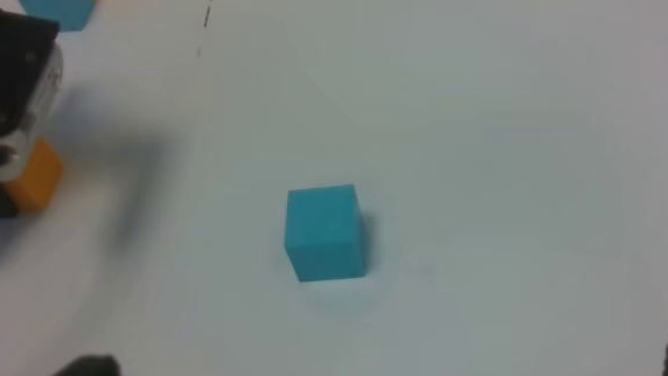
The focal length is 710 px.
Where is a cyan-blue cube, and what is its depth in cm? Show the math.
Pixel: (324, 232)
Endpoints: (321, 188), (328, 280)
Apparent size = sqrt((328 - 321)^2 + (280 - 188)^2) = 92 px
Physical size: about 5.3 cm
Distance from the camera = focal length * physical size / apparent size = 710 * 5.3 / 92 = 40.9 cm
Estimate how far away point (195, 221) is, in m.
0.453
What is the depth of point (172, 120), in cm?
51.4
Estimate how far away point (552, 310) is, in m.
0.389
